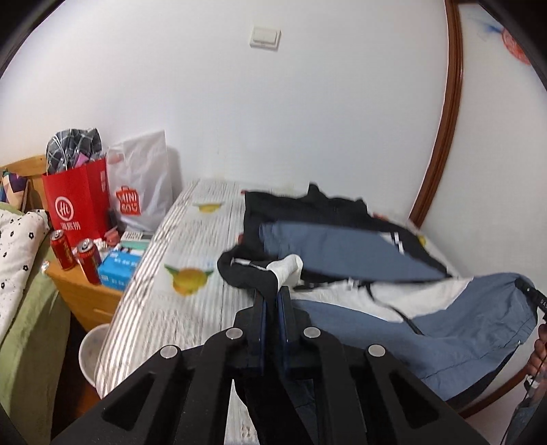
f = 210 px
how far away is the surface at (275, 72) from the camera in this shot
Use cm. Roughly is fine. ~54 centimeters.
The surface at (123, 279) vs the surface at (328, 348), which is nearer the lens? The surface at (328, 348).
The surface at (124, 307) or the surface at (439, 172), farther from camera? The surface at (439, 172).
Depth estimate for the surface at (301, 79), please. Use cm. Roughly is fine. ~56 centimeters.
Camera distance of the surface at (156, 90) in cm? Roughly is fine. ~51 centimeters.
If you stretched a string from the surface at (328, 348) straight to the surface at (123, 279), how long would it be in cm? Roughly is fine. ~54 centimeters.
